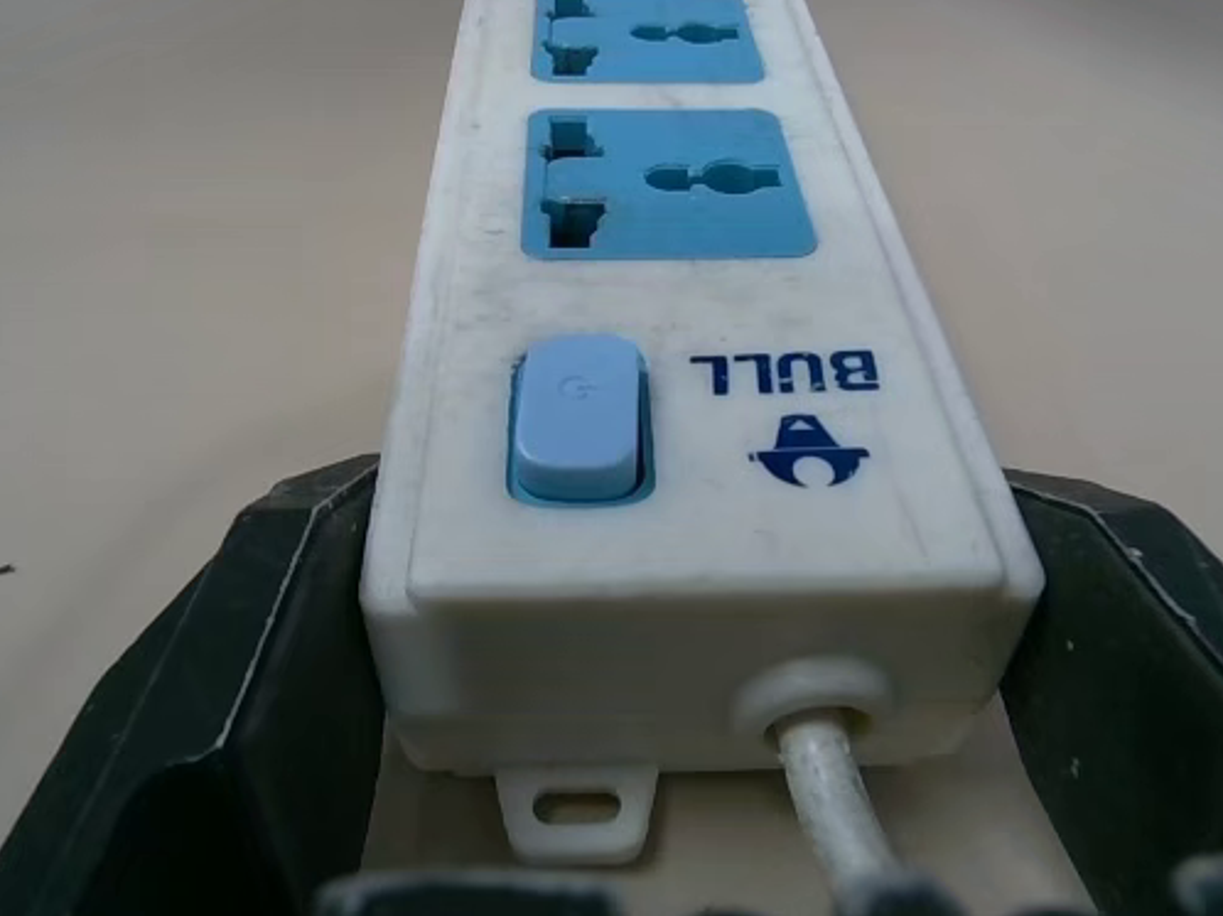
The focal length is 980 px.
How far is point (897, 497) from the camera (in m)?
0.077
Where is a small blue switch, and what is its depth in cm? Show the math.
Location: (580, 381)
Endpoints: (514, 418), (642, 418)
Span in pixels = 642 − 514 = 128 px
Physical span ≈ 1.0 cm
Depth = focal length × physical span / span in pixels = 980 × 1.0 / 128 = 7.7 cm
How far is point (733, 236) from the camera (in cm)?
10.2
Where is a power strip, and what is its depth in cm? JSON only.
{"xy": [696, 504], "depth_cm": 7.6}
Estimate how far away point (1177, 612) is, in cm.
6.4
